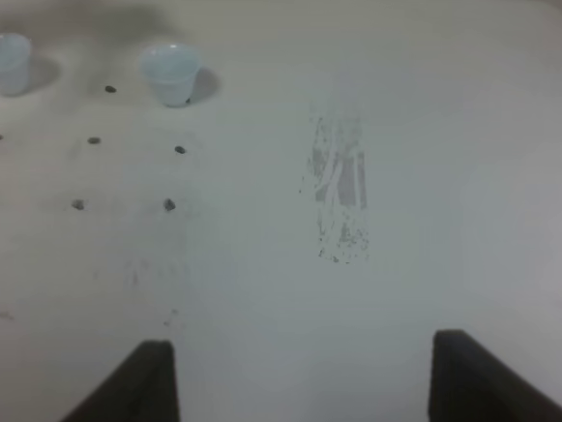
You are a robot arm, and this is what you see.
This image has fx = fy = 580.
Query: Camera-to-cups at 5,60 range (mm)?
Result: 547
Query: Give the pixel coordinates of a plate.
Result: Can't see any plate
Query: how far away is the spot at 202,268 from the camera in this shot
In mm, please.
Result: 437
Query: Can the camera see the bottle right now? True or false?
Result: False
